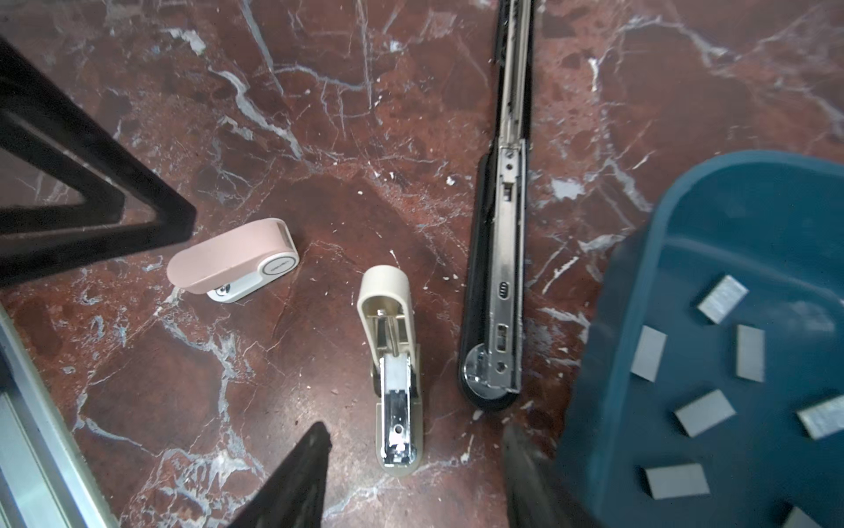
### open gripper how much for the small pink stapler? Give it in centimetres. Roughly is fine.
4

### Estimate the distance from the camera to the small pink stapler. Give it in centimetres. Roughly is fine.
17

